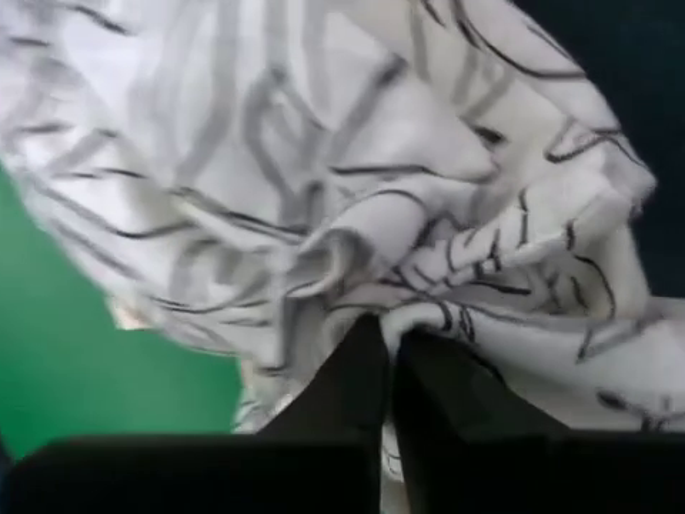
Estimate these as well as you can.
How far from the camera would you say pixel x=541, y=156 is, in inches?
I'd say 3.7 inches.

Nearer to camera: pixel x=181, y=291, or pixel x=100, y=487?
Going with pixel x=100, y=487.

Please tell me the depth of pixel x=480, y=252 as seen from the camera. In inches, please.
3.6 inches from the camera.

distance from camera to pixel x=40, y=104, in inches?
The depth is 4.5 inches.

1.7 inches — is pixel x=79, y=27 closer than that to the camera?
no

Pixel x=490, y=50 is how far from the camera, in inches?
Pixel x=490, y=50 sits about 3.8 inches away.

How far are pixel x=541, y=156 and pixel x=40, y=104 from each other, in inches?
Best guess: 4.7 inches.

